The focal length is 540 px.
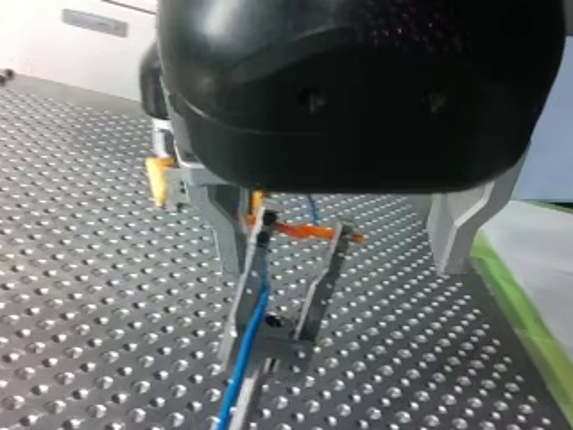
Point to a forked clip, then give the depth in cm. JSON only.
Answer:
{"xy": [283, 341], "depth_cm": 18.1}

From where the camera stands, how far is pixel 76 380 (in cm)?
29.7

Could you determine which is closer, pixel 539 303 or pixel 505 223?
pixel 539 303

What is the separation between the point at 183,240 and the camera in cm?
44.7

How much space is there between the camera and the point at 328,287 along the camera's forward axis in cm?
17.8

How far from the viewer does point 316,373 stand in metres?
0.35

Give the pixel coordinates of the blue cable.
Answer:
(244,355)

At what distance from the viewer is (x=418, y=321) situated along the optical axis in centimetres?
43.4

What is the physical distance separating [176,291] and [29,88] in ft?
1.29

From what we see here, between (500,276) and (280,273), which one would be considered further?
(500,276)

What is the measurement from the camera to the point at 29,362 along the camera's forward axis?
30.0cm

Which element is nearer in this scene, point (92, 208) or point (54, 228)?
point (54, 228)

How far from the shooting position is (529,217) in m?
0.74

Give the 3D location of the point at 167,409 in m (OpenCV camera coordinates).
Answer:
(-0.065, 0.106, 0.295)

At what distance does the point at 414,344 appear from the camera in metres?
0.41

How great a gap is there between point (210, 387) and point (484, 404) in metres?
0.19

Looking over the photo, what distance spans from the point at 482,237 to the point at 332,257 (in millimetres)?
506

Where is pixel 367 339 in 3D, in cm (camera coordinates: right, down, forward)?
(6.0, 9.1, 39.5)

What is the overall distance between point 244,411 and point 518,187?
2.388ft
